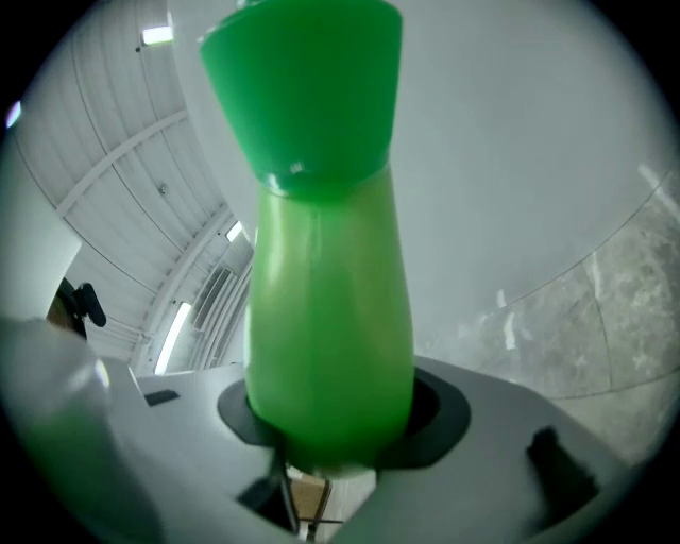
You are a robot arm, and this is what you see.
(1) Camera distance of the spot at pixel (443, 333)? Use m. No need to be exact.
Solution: 0.48 m.
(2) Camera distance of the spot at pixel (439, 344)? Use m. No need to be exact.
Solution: 0.49 m.
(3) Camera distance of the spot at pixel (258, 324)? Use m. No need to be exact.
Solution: 0.07 m.
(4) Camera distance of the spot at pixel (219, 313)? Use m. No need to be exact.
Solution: 2.55 m.
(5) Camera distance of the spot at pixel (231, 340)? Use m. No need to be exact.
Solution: 2.76 m.
